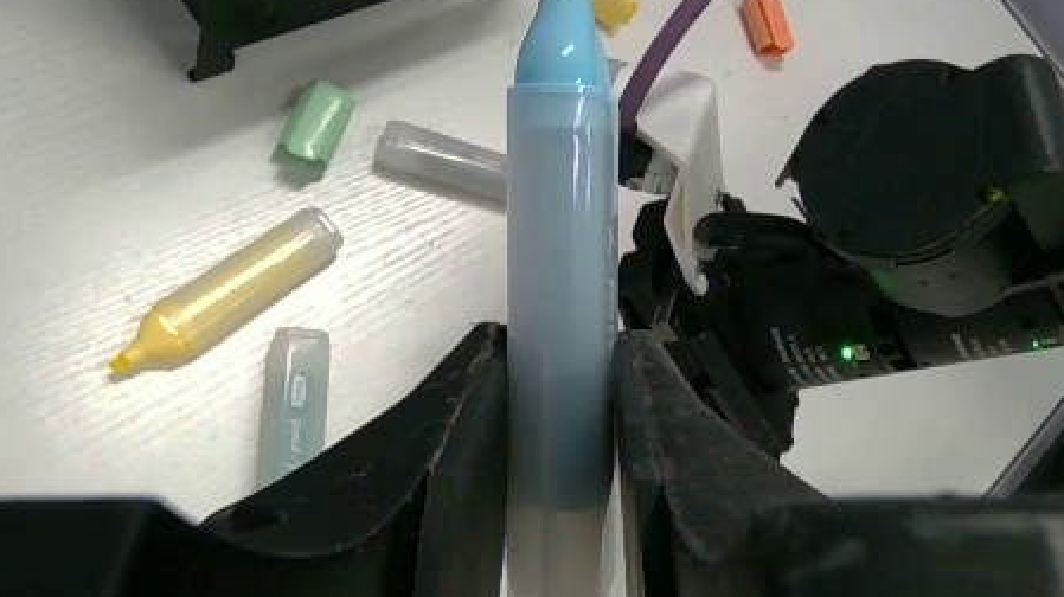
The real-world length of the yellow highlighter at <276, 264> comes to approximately 4.0 inches.
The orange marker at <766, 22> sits 22.5 inches from the camera.
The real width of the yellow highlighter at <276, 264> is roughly 1.0 inches.
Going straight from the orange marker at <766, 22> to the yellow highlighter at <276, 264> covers 13.2 inches.
